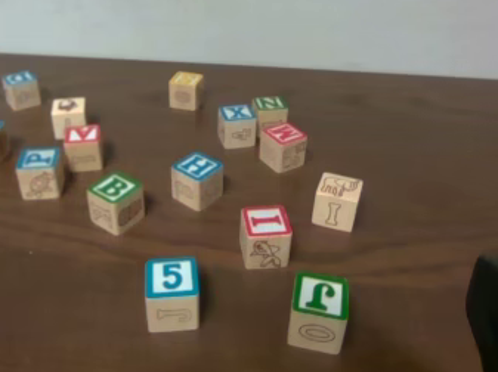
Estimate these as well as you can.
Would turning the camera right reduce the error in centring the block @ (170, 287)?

no

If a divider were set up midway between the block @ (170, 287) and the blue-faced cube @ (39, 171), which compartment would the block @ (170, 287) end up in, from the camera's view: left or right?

right

